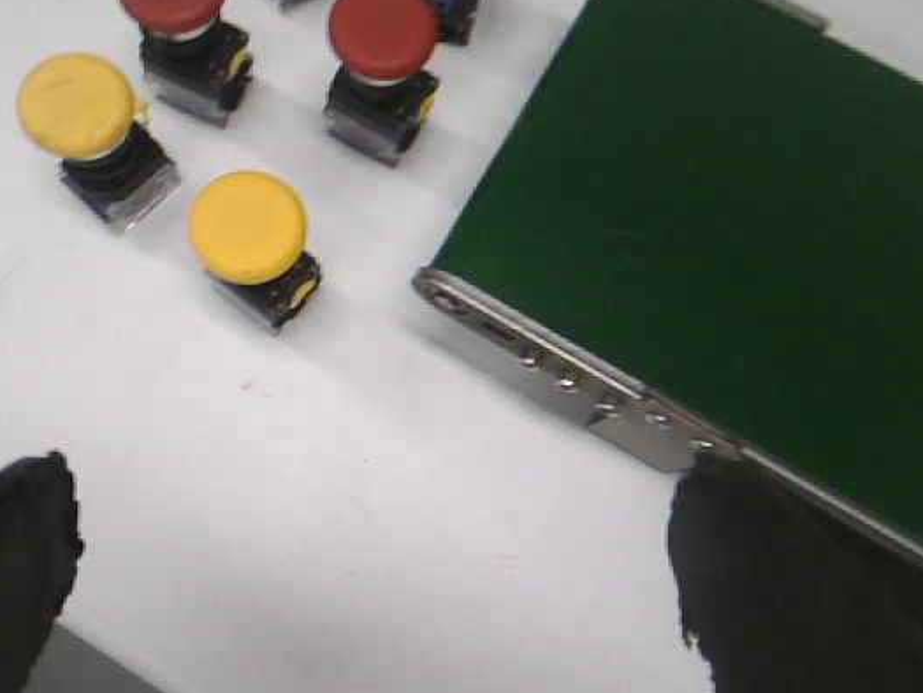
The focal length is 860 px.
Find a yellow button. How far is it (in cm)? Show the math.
Location: (247, 215)
Edges: (190, 227), (306, 227)
Size in the image = 306 - 190 = 116 px
True size ≈ 3.7 cm
Distance from the camera = focal length × true size / size in the image = 860 × 3.7 / 116 = 27.4 cm
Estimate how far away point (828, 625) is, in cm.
7.6
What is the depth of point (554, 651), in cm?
31.4
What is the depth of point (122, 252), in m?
0.347
